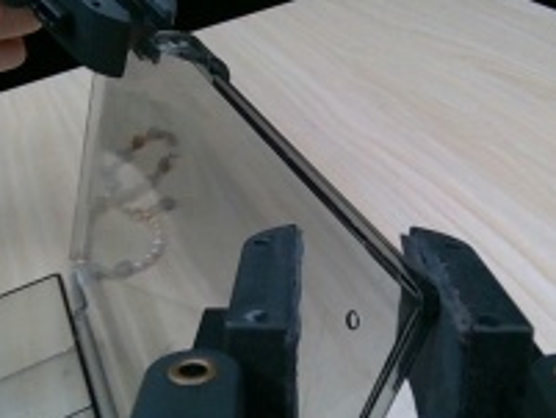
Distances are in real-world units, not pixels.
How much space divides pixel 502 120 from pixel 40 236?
298 millimetres

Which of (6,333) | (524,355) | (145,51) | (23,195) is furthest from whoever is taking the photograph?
(23,195)

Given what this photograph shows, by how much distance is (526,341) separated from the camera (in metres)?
0.069

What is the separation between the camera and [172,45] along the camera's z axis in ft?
0.630

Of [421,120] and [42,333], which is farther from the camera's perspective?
[421,120]

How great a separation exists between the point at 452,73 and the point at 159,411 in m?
0.431

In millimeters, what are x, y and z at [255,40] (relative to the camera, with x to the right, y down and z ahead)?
(-19, -149, 541)

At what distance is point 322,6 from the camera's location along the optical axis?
1.911ft

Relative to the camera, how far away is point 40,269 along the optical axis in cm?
33.3

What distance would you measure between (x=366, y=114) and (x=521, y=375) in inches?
14.14

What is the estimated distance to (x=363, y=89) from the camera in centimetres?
44.5

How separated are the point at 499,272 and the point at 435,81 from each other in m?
0.197

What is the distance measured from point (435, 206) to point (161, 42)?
19.1 cm

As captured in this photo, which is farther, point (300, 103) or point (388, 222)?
point (300, 103)

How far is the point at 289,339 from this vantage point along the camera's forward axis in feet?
0.230

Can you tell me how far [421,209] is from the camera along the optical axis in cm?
33.1

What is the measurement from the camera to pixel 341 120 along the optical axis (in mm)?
414

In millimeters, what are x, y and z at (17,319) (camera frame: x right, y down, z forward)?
(-112, 48, 260)

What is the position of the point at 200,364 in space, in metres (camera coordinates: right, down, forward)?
(-0.009, 0.017, 0.067)

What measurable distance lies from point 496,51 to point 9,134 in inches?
14.90

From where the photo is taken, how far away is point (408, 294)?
3.22 inches

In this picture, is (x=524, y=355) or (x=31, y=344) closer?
(x=524, y=355)

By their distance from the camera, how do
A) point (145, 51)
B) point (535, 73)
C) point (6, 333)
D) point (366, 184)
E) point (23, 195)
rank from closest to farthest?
point (145, 51) < point (6, 333) < point (366, 184) < point (23, 195) < point (535, 73)
